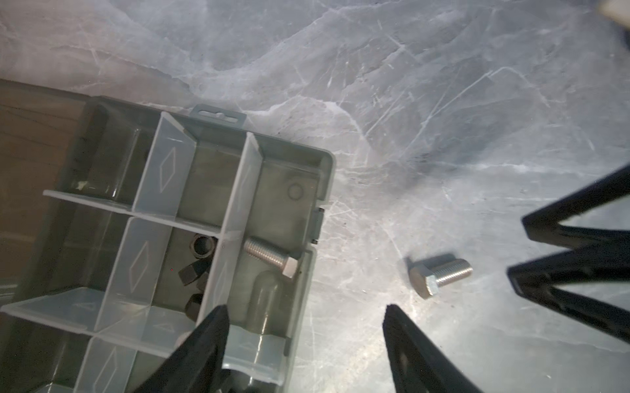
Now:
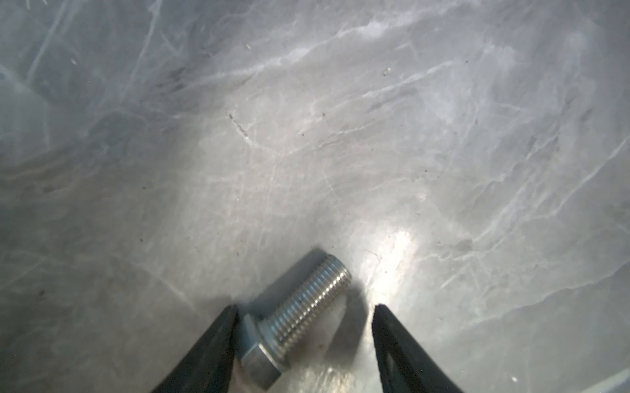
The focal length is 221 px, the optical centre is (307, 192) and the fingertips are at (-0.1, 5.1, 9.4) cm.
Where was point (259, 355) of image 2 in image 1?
[432, 279]
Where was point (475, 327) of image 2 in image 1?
[533, 338]
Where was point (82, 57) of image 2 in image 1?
[389, 134]
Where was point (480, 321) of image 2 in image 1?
[537, 336]
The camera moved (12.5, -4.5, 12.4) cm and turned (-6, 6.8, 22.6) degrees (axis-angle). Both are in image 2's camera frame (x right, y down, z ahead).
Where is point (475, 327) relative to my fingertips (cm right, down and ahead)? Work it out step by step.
Match in image 1: (533, 338)
Lens distortion: small
Without the rotation = (533, 338) rotated by (6, -6.8, -22.6) degrees = (506, 217)
Shift in y = 217 - 327 = -110 px
Pixels from centre = 217 - 192 = 25 px
Depth = (focal length * move down - pixels from centre * move ahead) / shift = (221 * (-4.5) - 25 * 12.4) / (-110) = (-994.5 - 310) / (-110) = -1304.5 / (-110) = 11.9 cm
Right of the camera: about 9.1 cm
Down from the camera: about 6.8 cm
From the fingertips = (right, down, depth) - fingertips = (9.1, 6.8, 11.9) - (-0.1, 5.1, 9.4) = (9.2, 1.7, 2.5) cm
Between the fingers? no
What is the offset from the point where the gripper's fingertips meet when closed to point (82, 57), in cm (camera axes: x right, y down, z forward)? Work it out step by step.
Match in image 1: (389, 134)
Lens distortion: small
Without the rotation = (389, 134) rotated by (6, -6.8, -22.6) degrees = (331, 88)
Shift in x = 331 - 82 = 249 px
Pixels from centre = 331 - 307 = 24 px
Depth = (focal length * move right - pixels from centre * move ahead) / shift = (221 * 12.5 - 24 * 12.4) / 249 = (2762.5 - 297.6) / 249 = 2464.9 / 249 = 9.9 cm
Right of the camera: about -10.1 cm
Down from the camera: about -5.7 cm
From the fingertips = (right, down, depth) - fingertips = (-10.1, -5.7, 9.9) - (-0.1, 5.1, 9.4) = (-10.0, -10.8, 0.5) cm
Between the fingers? no
